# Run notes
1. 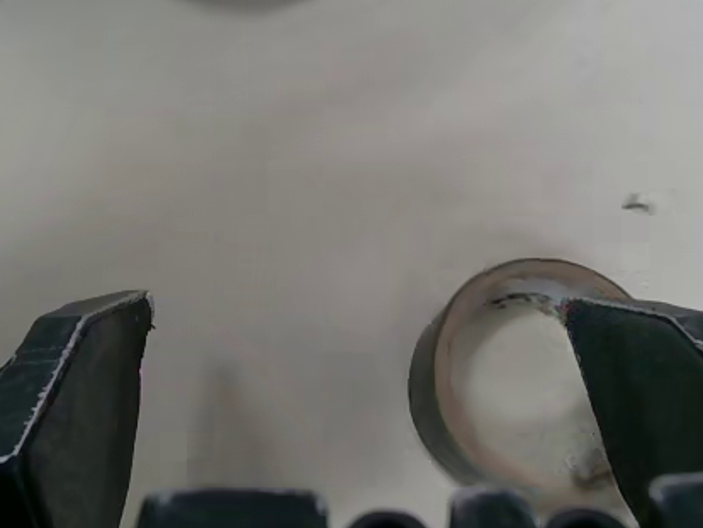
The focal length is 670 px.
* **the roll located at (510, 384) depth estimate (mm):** 144
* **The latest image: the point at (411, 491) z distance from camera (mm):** 133
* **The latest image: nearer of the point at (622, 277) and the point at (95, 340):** point at (95, 340)
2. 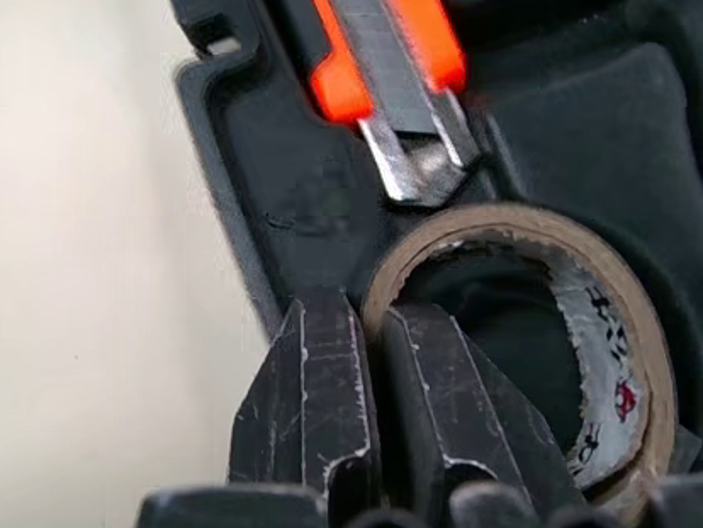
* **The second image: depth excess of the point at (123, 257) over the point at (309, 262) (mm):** 27
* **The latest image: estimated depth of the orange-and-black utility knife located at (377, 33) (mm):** 137
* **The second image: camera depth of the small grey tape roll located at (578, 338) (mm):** 115
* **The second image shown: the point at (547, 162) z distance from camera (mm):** 123
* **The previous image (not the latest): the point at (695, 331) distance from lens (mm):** 77
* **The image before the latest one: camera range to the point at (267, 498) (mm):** 56
